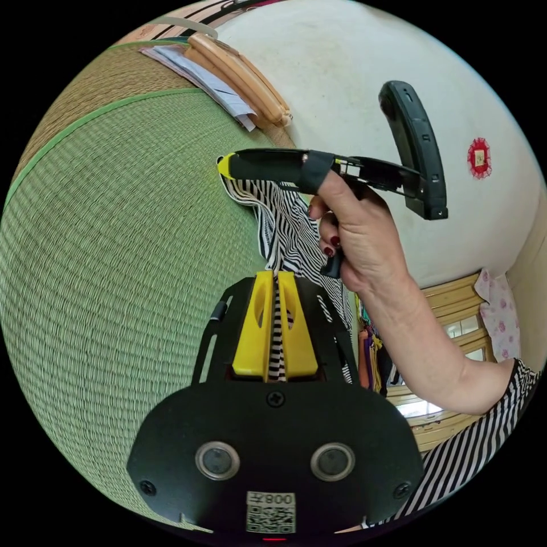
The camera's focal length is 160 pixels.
In the actual world, the spot at [398, 209] is how far from the spot at [317, 140]? Roughly is fine. Reply in plain English.
Just about 57 centimetres.
Which is further into the scene, the spot at [307, 340] or the spot at [248, 231]? Reply in plain English.
The spot at [248, 231], I'd say.
Length of the straight line joining the spot at [248, 231] and the spot at [151, 302]? Roughly is fine. Reply in plain English.
13 centimetres
Depth of the spot at [317, 140] from the viewer? Roughly is fine. Reply in plain English.
About 52 centimetres.
Please determine how far apart the spot at [188, 213] and the spot at [201, 240] are. Roughly is fine. Reply in plain English.
Just about 3 centimetres.
is the spot at [188, 213] closer than 7 centimetres to the camera
No
